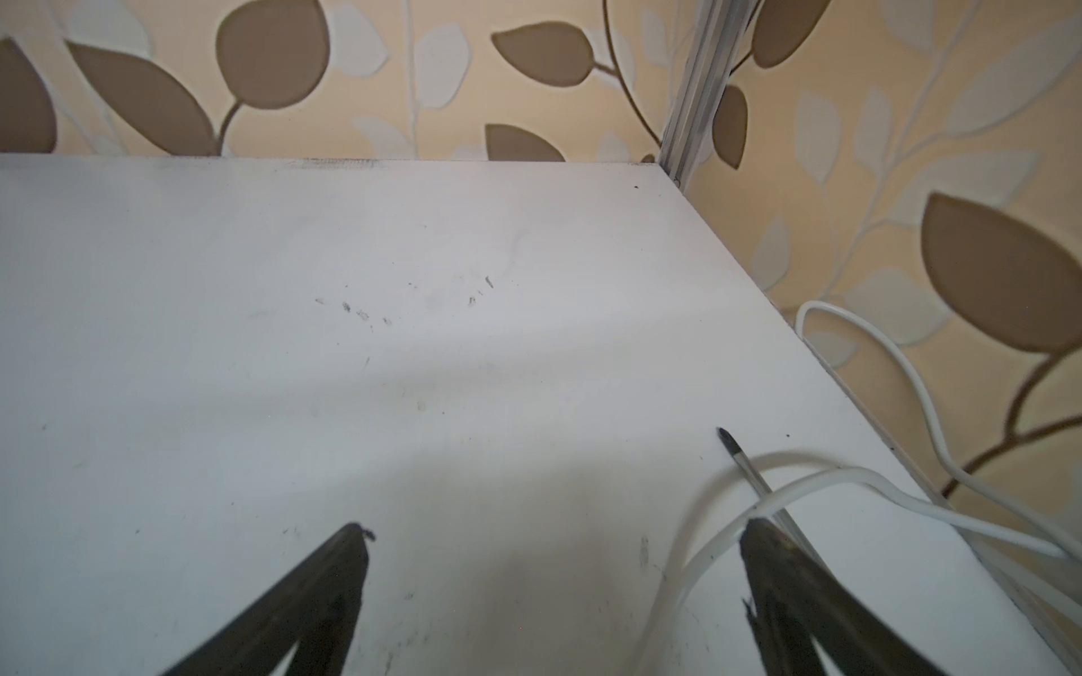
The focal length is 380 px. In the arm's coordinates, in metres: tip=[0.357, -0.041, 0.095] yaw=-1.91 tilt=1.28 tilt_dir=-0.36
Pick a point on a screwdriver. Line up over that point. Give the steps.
Screwdriver: at (743, 461)
Going straight down, the gripper lands at: (531, 627)
Offset right in the image ≈ 0.115 m
Offset up in the image ≈ 0.074 m
Image right, in the arm's axes = (cos(yaw), sin(yaw)) = (cos(-1.91), sin(-1.91)) = (-0.333, -0.943)
Image up, in the arm's axes = (-sin(yaw), cos(yaw)) = (0.943, -0.333)
Move = offset right × image right + offset up × image up = 0.115 × (-0.333, -0.943) + 0.074 × (0.943, -0.333) = (0.031, -0.133) m
Goal = tip + move = (0.357, -0.041) + (0.031, -0.133) = (0.388, -0.174) m
Distance to move = √(0.031² + (-0.133)²) = 0.137 m
Lined up before the move (within 0.02 m)? 0.137 ≥ 0.02, so no
